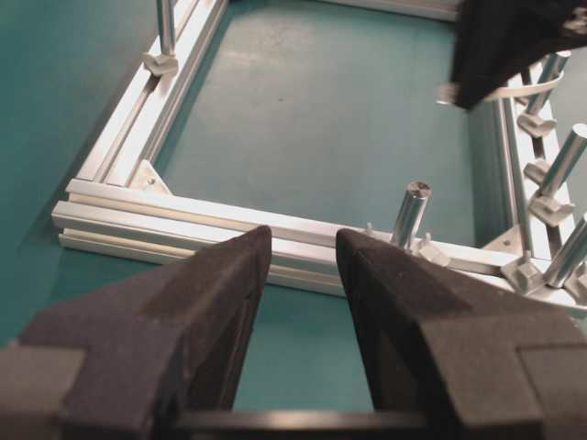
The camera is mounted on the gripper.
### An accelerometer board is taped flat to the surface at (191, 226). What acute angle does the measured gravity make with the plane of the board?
about 72°

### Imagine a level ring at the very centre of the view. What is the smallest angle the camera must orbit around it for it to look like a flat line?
about 49°

